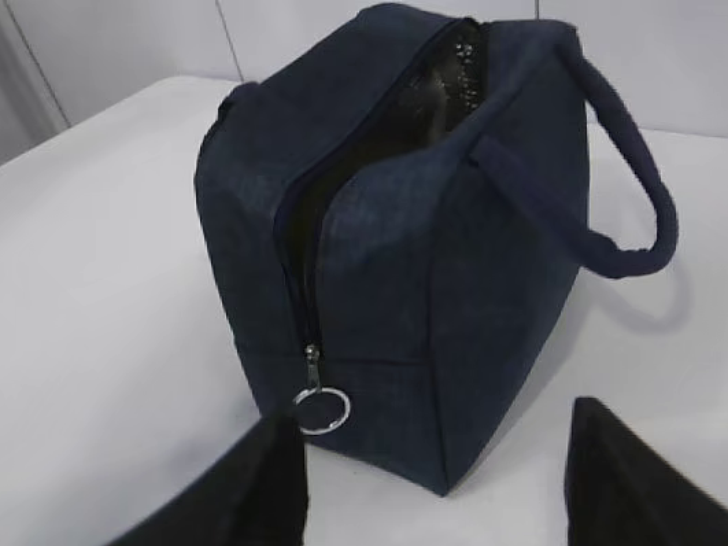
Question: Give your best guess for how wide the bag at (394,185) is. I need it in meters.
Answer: Maybe 0.239 meters.

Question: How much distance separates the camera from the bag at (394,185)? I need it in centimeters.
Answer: Around 26.1 centimeters.

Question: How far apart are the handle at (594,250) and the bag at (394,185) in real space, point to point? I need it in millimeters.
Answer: Around 84 millimeters, point to point.

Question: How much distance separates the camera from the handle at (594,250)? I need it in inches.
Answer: The camera is 10.7 inches from the handle at (594,250).

